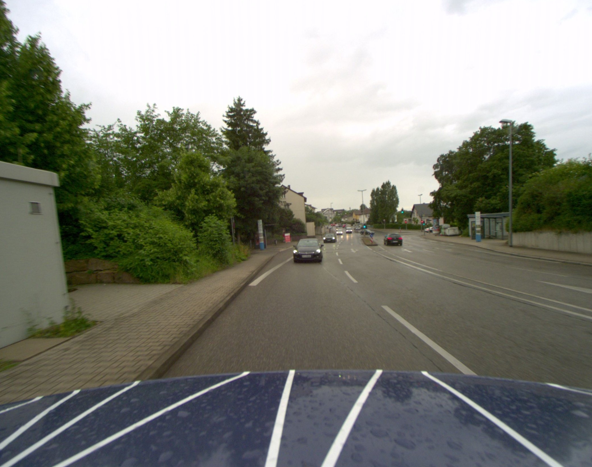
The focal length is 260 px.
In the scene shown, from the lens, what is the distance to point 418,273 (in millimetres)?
10842

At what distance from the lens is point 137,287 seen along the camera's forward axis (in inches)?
322

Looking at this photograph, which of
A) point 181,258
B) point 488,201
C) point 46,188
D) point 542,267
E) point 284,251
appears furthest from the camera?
point 488,201

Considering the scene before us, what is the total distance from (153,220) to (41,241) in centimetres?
733

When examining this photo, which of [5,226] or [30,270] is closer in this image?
[5,226]

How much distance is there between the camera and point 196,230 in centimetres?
1443

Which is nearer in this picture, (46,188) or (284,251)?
(46,188)

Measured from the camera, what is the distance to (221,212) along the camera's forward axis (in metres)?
15.2

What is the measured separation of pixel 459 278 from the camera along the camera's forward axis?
9.51m

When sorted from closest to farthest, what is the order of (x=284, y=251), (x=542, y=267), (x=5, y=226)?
(x=5, y=226)
(x=542, y=267)
(x=284, y=251)

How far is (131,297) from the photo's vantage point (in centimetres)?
702

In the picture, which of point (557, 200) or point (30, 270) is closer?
point (30, 270)

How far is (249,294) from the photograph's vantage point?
25.0ft

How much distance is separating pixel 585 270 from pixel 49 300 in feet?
57.6

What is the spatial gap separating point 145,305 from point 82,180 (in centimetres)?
585

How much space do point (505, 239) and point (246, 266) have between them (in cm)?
2977

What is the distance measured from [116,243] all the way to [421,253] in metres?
20.2

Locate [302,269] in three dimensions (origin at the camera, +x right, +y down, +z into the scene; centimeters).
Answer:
(29, 189, 1328)

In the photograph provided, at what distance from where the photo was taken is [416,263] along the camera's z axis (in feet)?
47.6

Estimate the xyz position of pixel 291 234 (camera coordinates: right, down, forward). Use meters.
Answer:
(-0.98, 0.20, 52.26)

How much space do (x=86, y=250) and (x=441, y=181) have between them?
58.4 m

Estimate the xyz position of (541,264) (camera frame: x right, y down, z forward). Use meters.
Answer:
(12.34, 1.58, 13.13)

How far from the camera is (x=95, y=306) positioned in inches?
244
